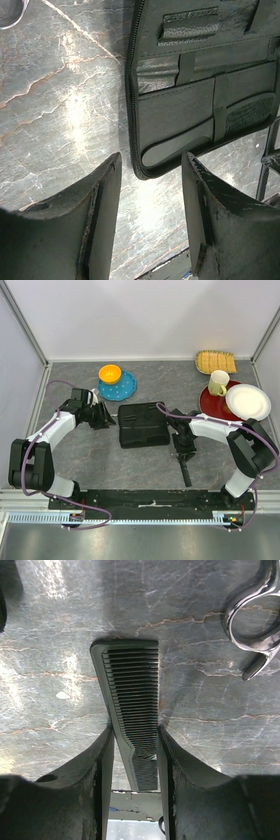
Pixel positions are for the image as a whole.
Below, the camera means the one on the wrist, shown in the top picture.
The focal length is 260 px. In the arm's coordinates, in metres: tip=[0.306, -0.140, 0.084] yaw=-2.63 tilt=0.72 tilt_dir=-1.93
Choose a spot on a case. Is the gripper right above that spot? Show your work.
Case: pixel (244, 92)
Where the gripper would land: (99, 114)
Gap right in the image: about 0.177 m
Gap up in the image: about -0.011 m (as if seen from straight overhead; perspective puts the point's pixel above the landing spot)
Image right, in the arm's axes = (cos(yaw), sin(yaw)) = (cos(-2.63), sin(-2.63)) = (-0.872, -0.490)
Image up, in the arm's axes = (-sin(yaw), cos(yaw)) = (0.490, -0.872)
Move = gap right * image right + gap up * image up = 0.177 * (-0.872, -0.490) + (-0.011) * (0.490, -0.872) = (-0.160, -0.077) m
Target = tip + move = (0.306, -0.140) + (-0.160, -0.077) = (0.146, -0.217) m
Length of the move = sqrt((-0.160)^2 + (-0.077)^2) = 0.178 m
Lined up (within 0.02 m)? 0.178 >= 0.02, so no
